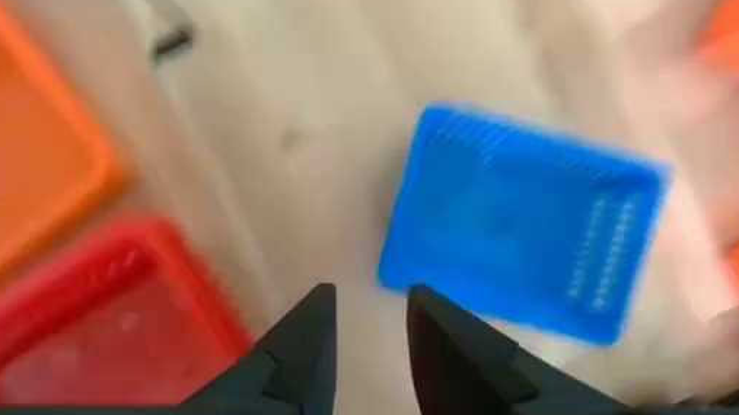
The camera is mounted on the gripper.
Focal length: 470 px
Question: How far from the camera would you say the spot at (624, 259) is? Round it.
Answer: 32cm from the camera.

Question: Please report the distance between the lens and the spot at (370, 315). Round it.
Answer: Maybe 34cm.

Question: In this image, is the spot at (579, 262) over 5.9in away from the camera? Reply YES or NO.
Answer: YES

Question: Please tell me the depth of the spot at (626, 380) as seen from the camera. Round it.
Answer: It's 35cm away.

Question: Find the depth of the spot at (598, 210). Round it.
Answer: The depth is 34cm.

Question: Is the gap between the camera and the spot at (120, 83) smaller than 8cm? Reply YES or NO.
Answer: NO

